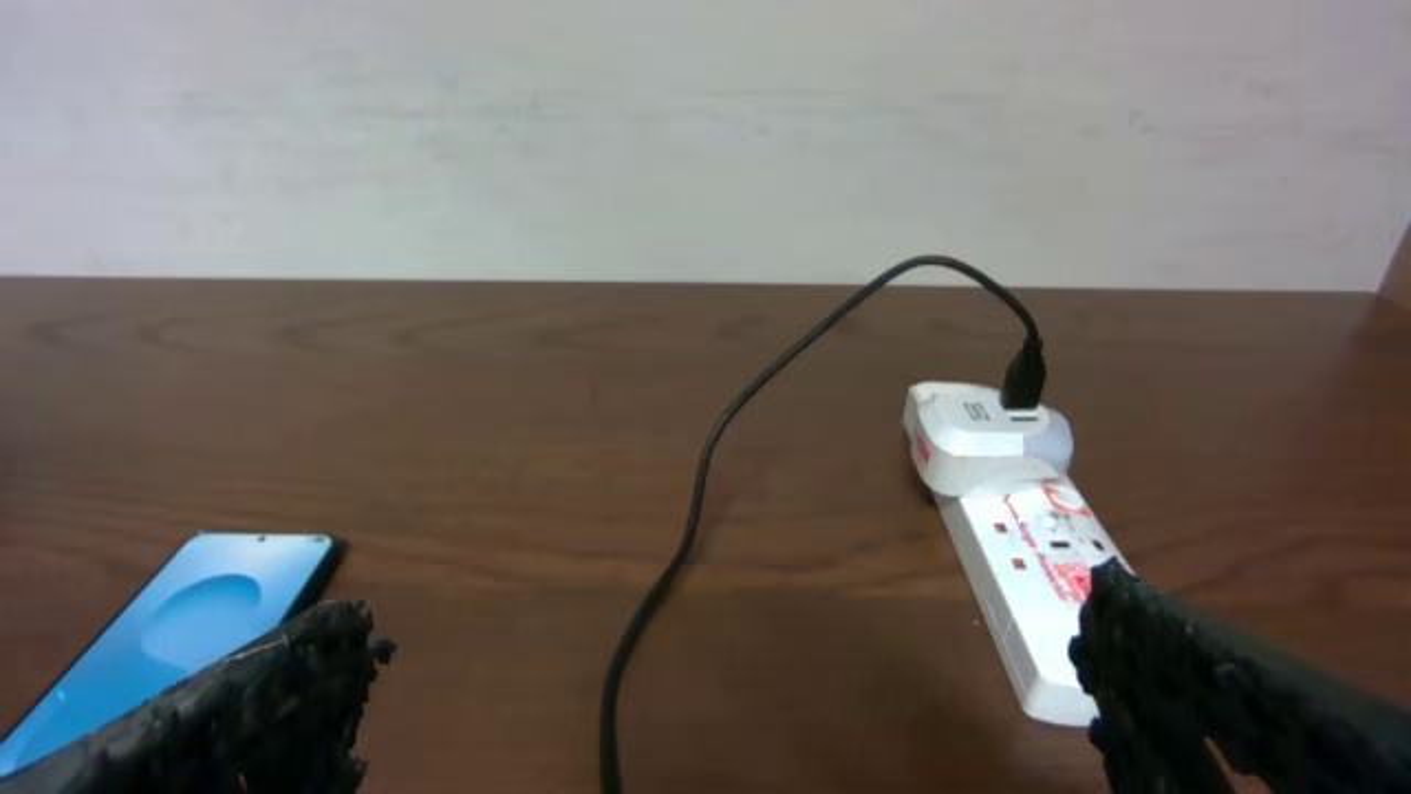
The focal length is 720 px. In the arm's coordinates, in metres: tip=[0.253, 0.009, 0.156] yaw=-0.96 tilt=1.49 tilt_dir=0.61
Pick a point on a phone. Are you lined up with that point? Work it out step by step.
Phone: pixel (237, 581)
Going straight down, the gripper lands: below the picture
Error right in the picture ≈ -0.203 m
Error up in the picture ≈ 0.167 m
Picture right, in the arm's axes = (cos(yaw), sin(yaw)) = (cos(-0.96), sin(-0.96)) = (0.574, -0.819)
Picture up, in the arm's axes = (-sin(yaw), cos(yaw)) = (0.819, 0.574)
Move = error right × picture right + error up × picture up = -0.203 × (0.574, -0.819) + 0.167 × (0.819, 0.574) = (0.020, 0.262) m
Goal = tip + move = (0.253, 0.009) + (0.020, 0.262) = (0.273, 0.271) m
Distance to move = √(0.020² + 0.262²) = 0.263 m
Lined up (within 0.02 m)? 0.263 ≥ 0.02, so no
